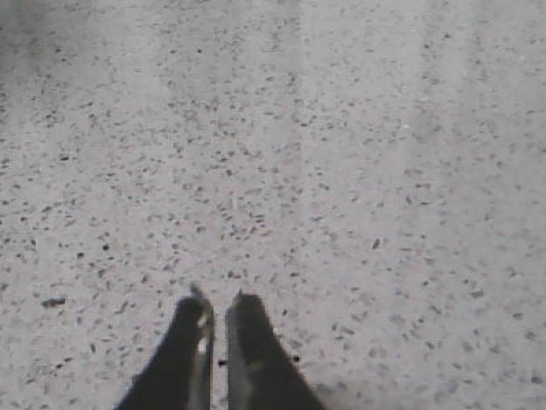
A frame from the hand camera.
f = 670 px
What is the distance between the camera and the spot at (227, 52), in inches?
Approx. 11.0 in
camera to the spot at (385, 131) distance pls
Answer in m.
Approx. 0.230 m
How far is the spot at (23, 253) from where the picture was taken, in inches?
Approx. 7.4 in
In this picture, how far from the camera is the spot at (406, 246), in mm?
Approx. 188 mm
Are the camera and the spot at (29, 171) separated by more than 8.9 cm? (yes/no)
Yes
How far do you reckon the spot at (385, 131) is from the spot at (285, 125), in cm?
Approx. 3.4 cm
